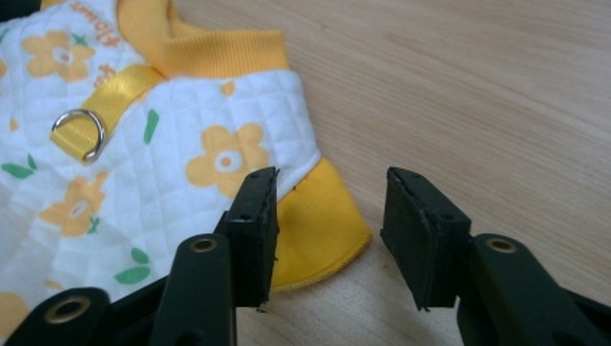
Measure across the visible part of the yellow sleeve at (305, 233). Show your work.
Physical size: about 3.0 cm
Endpoints: (283, 198), (331, 273)
Apparent size = sqrt((331 - 283)^2 + (273 - 198)^2) = 89 px
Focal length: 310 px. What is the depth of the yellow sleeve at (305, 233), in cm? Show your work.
Depth = focal length * physical size / apparent size = 310 * 3.0 / 89 = 10.4 cm
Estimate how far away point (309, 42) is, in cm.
17.5
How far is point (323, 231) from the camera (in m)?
0.114
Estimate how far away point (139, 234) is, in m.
0.119
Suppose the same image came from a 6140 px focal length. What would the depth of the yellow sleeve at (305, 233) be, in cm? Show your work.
Depth = focal length * physical size / apparent size = 6140 * 3.0 / 89 = 207.0 cm
